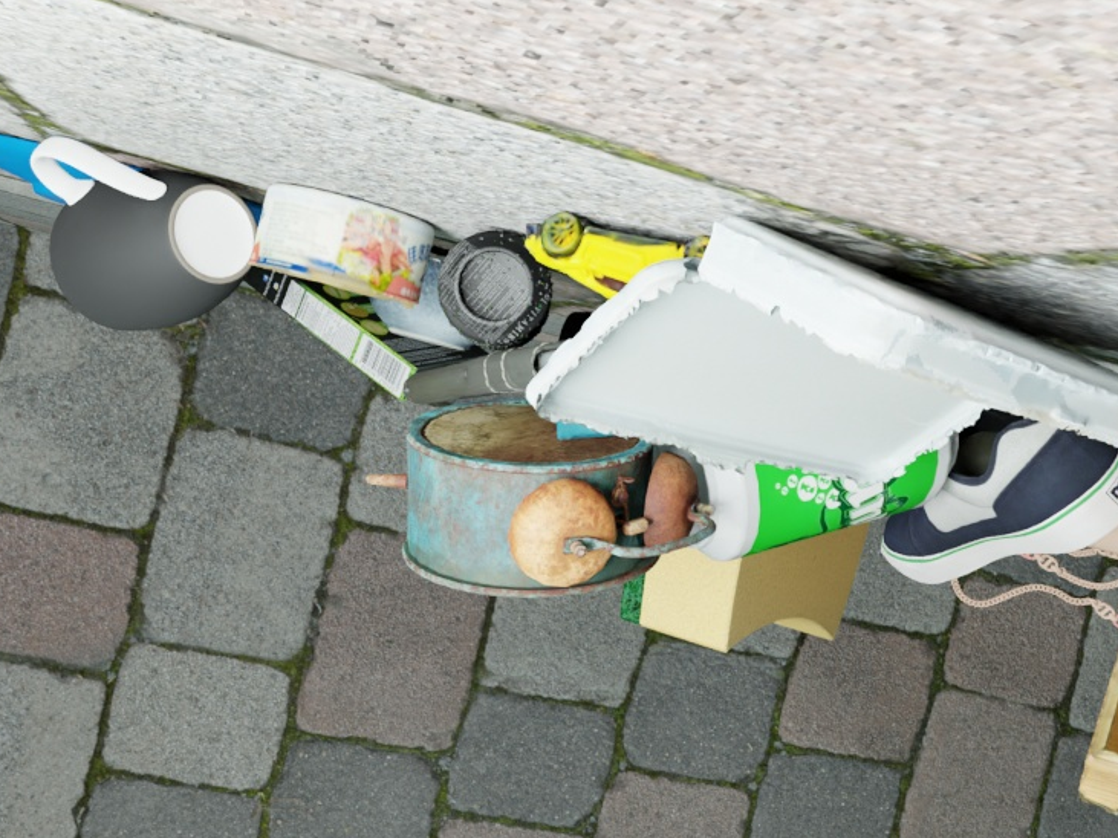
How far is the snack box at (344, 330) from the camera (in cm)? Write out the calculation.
Edges: (245, 275), (466, 361)
Physical size ≈ 15.6 cm
Size in the image = √((466 − 245)² + (361 − 275)²) = 237 px
Focal length ≈ 1400 px
Depth = focal length × physical size ÷ size in the image = 1400 × 15.6 ÷ 237 = 92.2 cm
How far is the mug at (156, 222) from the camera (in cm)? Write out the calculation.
Edges: (51, 234), (256, 234)
Physical size ≈ 10.8 cm
Size in the image = 256 − 51 = 205 px
Depth = focal length × physical size ÷ size in the image = 1400 × 10.8 ÷ 205 = 73.8 cm
